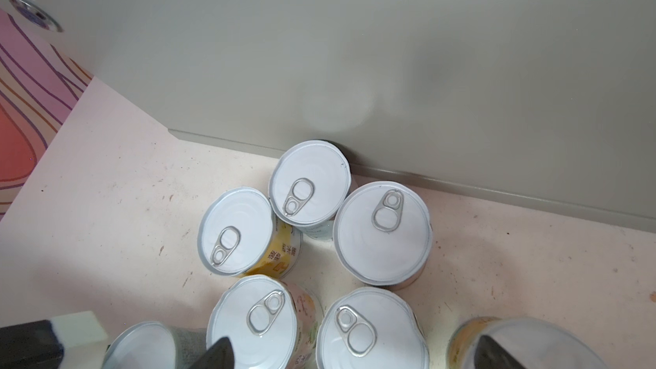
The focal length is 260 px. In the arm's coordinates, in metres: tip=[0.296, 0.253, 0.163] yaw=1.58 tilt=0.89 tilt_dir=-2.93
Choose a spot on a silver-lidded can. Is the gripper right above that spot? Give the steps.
Silver-lidded can: pixel (371, 353)
Where the gripper would land: (380, 336)
Offset right in the picture ≈ -0.007 m
Offset up in the picture ≈ -0.009 m
Picture right, in the arm's axes = (cos(yaw), sin(yaw)) = (cos(1.58), sin(1.58)) = (-0.009, 1.000)
Picture up, in the arm's axes = (-sin(yaw), cos(yaw)) = (-1.000, -0.009)
Move = offset right · picture right + offset up · picture up = -0.007 · (-0.009, 1.000) + (-0.009) · (-1.000, -0.009) = (0.009, -0.007) m
New position = tip + move = (0.296, 0.253) + (0.009, -0.007) = (0.305, 0.246) m
Length of the move = √(0.009² + (-0.007)²) = 0.011 m
Lined up (within 0.02 m)? 0.011 < 0.02, so yes
